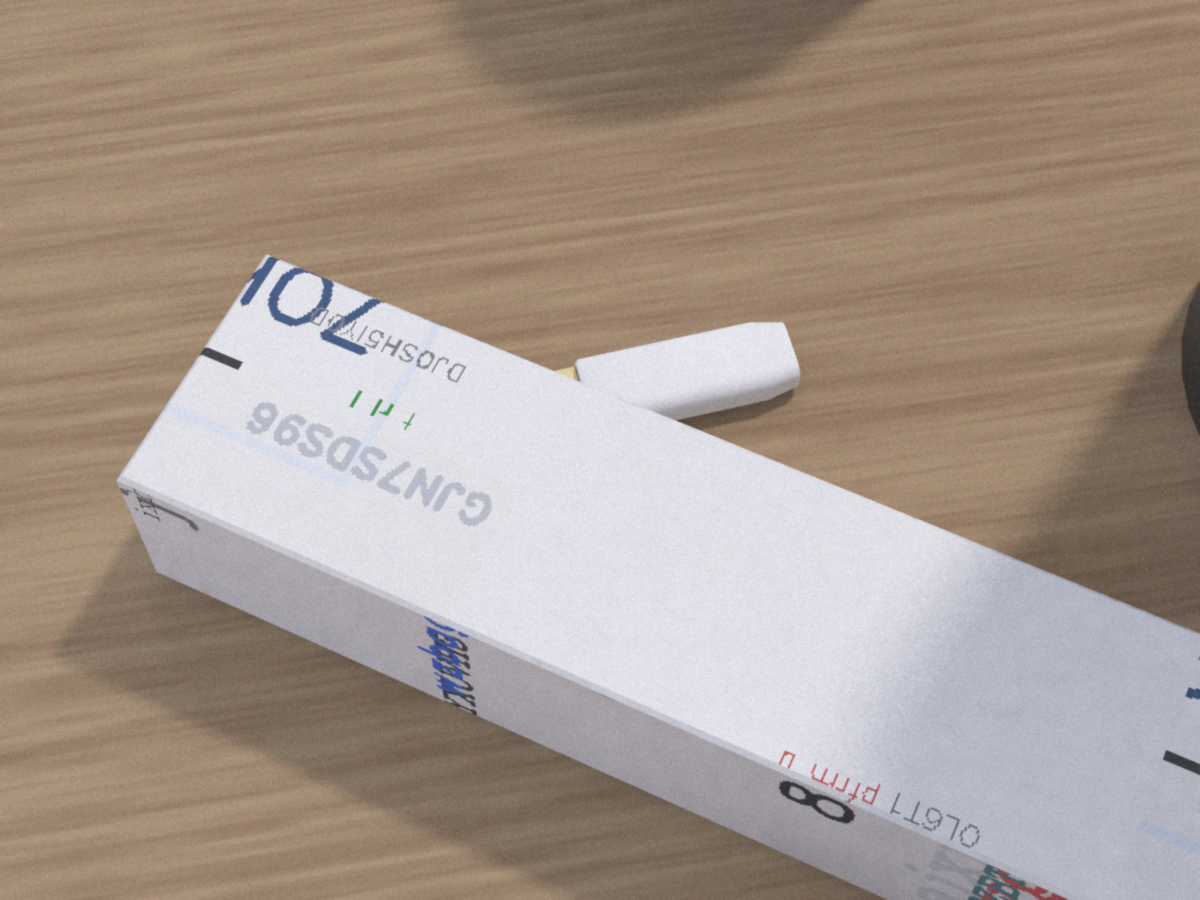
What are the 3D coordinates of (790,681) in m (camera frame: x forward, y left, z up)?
(0.311, -0.029, -0.035)

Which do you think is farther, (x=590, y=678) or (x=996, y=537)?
(x=996, y=537)

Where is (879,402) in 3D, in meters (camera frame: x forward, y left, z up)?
(0.376, -0.051, 0.009)

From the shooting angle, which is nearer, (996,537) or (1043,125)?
(996,537)

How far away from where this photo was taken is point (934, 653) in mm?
313

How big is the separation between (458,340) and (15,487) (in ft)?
0.292

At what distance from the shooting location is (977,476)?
0.368 m

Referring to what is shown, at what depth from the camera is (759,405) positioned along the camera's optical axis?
0.375 m

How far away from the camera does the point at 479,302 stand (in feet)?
1.267

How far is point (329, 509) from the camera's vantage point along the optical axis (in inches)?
12.80

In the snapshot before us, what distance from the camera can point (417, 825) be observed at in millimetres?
337

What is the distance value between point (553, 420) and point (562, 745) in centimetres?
5.4

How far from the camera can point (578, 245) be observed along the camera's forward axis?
39.2 cm

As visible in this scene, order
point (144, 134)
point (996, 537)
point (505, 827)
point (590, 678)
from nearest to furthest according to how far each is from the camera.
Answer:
point (590, 678), point (505, 827), point (996, 537), point (144, 134)

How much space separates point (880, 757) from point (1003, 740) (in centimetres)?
1.9

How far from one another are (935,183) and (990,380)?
4.5cm

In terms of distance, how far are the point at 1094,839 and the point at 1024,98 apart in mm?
168

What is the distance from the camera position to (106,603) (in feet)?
1.169

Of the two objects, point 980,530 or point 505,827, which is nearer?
point 505,827

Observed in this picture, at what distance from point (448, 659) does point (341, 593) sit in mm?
20

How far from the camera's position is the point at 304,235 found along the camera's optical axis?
0.393 m

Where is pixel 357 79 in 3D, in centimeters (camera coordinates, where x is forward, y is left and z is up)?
(41.2, 4.9, 7.4)

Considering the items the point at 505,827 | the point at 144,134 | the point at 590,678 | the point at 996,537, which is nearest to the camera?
the point at 590,678
